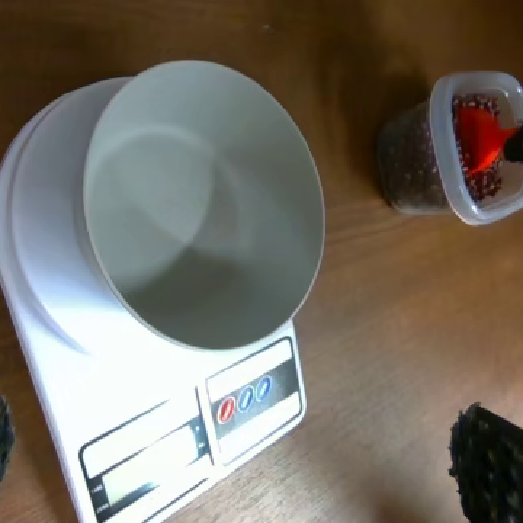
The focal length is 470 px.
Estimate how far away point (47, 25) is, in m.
0.242
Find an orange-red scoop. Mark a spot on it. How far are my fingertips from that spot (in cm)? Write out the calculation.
Where the fingertips would meet: pixel (235, 429), depth ≈ 9.5 cm
Orange-red scoop: pixel (483, 137), depth ≈ 39.9 cm
Ahead = object depth - fingertip depth = 39.9 - 9.5 = 30.4 cm
Right of the fingertips ≈ 20.7 cm
Down from the fingertips ≈ -14.0 cm
Distance = √(ahead² + right² + down²) = √(30.4² + 20.7² + (-14.0)²) = 39.4 cm
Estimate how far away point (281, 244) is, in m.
0.241
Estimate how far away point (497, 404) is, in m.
0.507
